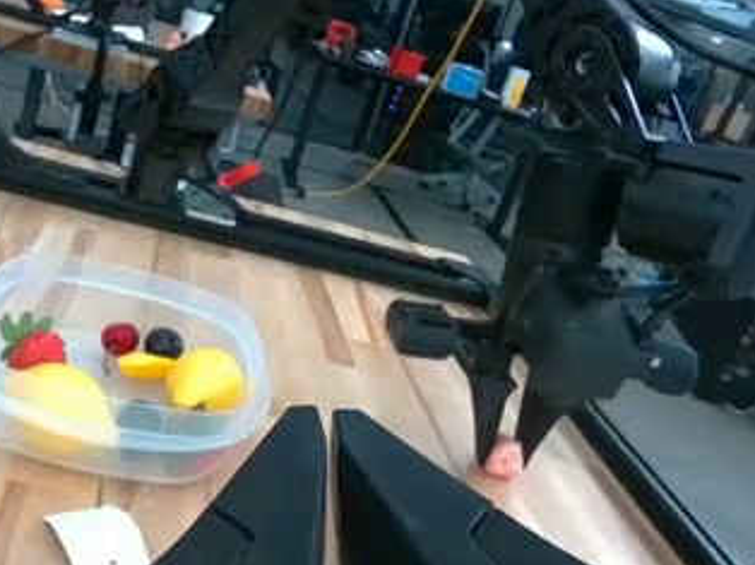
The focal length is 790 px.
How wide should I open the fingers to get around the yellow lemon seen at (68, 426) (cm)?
4.2 cm.

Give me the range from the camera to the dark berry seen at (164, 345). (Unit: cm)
48.5 cm.

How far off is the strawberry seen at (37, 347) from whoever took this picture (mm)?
419 mm.

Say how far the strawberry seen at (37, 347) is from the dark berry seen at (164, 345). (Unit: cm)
8.8 cm.

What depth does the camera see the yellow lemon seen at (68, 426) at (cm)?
37.3 cm.

